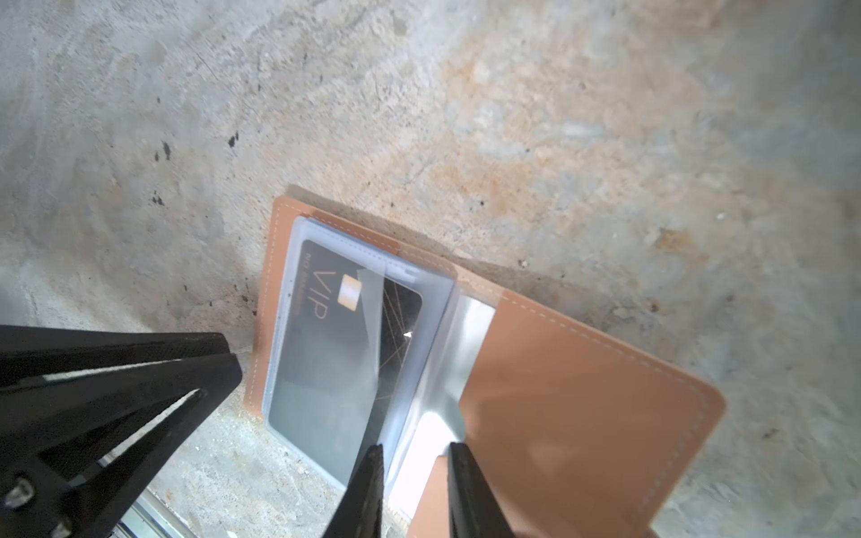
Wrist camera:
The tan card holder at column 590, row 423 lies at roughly four inches from the camera.
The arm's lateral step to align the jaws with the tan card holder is two inches to the right.
